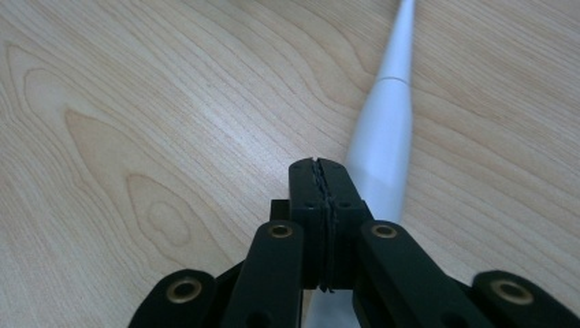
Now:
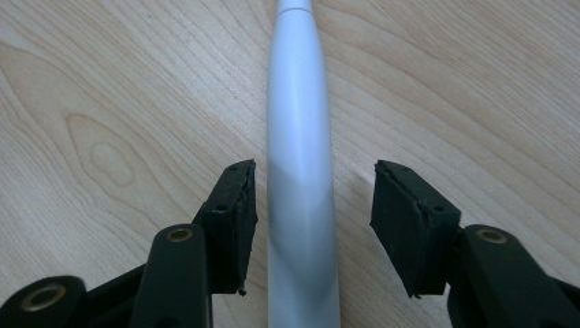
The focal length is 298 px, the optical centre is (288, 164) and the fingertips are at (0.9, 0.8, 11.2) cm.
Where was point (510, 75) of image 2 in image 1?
[559, 130]
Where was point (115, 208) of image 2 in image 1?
[170, 269]
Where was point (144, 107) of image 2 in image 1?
[202, 167]
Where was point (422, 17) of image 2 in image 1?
[461, 80]
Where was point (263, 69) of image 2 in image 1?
[317, 130]
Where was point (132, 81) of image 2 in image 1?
[191, 143]
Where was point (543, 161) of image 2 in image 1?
out of view
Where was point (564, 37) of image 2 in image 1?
out of view
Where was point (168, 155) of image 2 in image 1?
[226, 213]
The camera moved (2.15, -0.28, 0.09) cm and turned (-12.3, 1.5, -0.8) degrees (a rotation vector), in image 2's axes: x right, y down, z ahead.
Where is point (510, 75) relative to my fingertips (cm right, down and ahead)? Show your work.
Match in image 1: (559, 130)
Lens distortion: small
With the camera's turn undone = (559, 130) rotated by (12.3, -1.5, 0.8) degrees = (558, 68)
Disparity in x = 558 - 510 = 48 px
Pixels from centre = 558 - 288 = 270 px
Depth = (focal length · move right - pixels from centre · move ahead) / disparity = (298 · 2.15 - 270 · 0.09) / 48 = (640.7 - 24.3) / 48 = 616.4 / 48 = 12.8 cm
Right of the camera = (x - centre x) · depth / focal length = (510 - 288) · 12.8 / 298 = 9.5 cm
Down from the camera = (y - centre y) · depth / focal length = (75 - 164) · 12.8 / 298 = -3.8 cm
Offset = (right, down, depth) - fingertips = (9.5, -3.8, 12.8) - (0.9, 0.8, 11.2) = (8.6, -4.6, 1.6) cm
Between the fingers? no
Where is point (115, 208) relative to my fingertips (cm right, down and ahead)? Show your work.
Match in image 1: (170, 269)
Lens distortion: small
With the camera's turn undone = (170, 269) rotated by (12.3, -1.5, 0.8) degrees = (166, 200)
Disparity in x = 166 - 115 = 51 px
Pixels from centre = 166 - 288 = -122 px
Depth = (focal length · move right - pixels from centre · move ahead) / disparity = (298 · 2.15 - (-122) · 0.09) / 51 = (640.7 - (-10.98)) / 51 = 651.68 / 51 = 12.8 cm
Right of the camera = (x - centre x) · depth / focal length = (115 - 288) · 12.8 / 298 = -7.4 cm
Down from the camera = (y - centre y) · depth / focal length = (208 - 164) · 12.8 / 298 = 1.9 cm
Offset = (right, down, depth) - fingertips = (-7.4, 1.9, 12.8) - (0.9, 0.8, 11.2) = (-8.3, 1.1, 1.6) cm
Between the fingers? no
